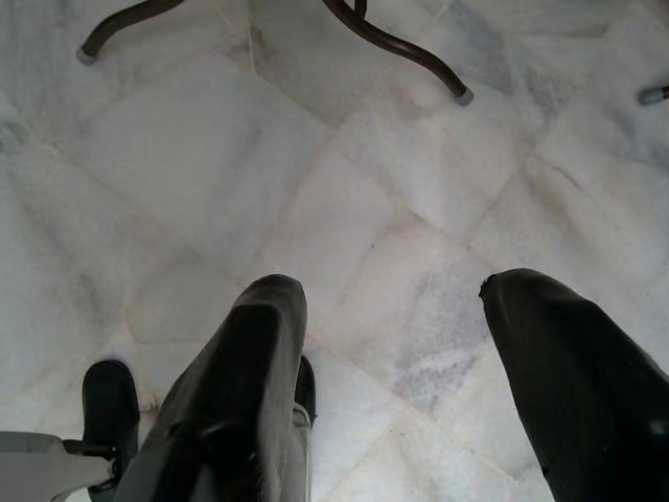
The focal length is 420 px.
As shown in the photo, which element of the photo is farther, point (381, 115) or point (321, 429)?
point (381, 115)

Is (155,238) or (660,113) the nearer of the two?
(155,238)

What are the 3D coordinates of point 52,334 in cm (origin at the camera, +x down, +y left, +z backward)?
(13.0, 42.2, -62.7)

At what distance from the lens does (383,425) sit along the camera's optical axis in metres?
0.64

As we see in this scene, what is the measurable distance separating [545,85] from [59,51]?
2.773 feet

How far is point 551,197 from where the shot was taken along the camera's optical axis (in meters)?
0.71

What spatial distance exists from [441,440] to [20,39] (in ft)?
3.10

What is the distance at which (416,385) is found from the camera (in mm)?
648

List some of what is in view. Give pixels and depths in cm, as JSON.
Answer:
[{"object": "pale marble floor", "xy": [345, 199], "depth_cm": 69.1}]

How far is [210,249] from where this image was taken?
0.66m

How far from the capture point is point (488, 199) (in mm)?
706

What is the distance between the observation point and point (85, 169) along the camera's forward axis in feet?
2.21

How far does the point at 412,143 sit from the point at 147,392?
0.57 metres

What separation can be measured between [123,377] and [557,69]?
2.924ft

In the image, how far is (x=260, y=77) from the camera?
28.46 inches

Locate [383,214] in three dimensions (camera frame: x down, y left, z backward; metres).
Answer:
(-0.052, -0.078, -0.690)

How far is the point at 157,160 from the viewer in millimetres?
682
